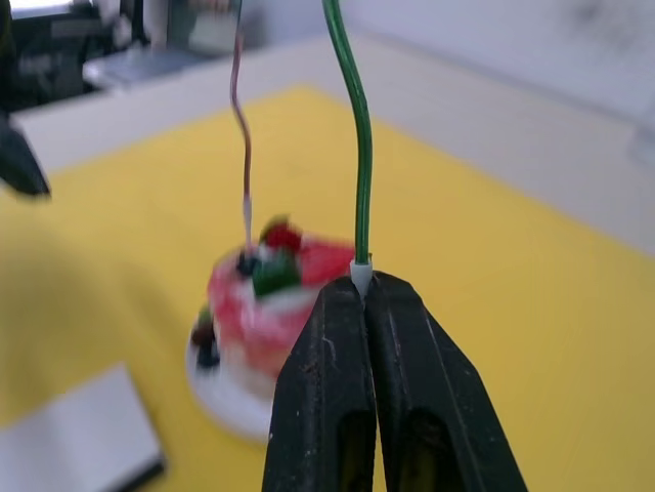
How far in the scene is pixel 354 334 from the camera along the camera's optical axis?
0.07 metres

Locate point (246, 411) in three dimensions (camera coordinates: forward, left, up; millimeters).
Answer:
(215, 43, -91)

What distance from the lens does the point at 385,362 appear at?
6.7 cm

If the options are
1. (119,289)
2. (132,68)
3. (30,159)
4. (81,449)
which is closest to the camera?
(30,159)

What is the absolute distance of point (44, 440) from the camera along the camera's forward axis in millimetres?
206

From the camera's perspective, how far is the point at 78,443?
0.20 meters

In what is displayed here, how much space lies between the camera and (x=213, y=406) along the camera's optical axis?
0.711 feet

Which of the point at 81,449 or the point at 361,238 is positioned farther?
the point at 81,449

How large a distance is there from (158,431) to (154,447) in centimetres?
1.2

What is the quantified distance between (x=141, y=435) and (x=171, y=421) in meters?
0.02

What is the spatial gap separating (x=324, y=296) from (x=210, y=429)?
0.580 feet

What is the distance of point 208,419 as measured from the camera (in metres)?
0.22

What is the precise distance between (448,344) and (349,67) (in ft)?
0.19

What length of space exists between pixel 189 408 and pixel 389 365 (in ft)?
0.65

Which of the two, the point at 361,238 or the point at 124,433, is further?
the point at 124,433

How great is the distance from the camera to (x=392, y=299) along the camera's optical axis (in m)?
0.08

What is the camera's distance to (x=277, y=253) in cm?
19.4

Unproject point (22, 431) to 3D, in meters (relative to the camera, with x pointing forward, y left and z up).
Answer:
(0.209, 0.161, -0.100)

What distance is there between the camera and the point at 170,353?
0.25 m

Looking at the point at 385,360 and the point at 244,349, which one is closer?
the point at 385,360

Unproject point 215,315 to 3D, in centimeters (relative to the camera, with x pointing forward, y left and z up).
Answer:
(19.6, 5.5, -3.6)

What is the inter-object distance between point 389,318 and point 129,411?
203 millimetres

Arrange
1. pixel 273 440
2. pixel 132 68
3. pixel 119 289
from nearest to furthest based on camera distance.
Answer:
pixel 273 440 < pixel 119 289 < pixel 132 68
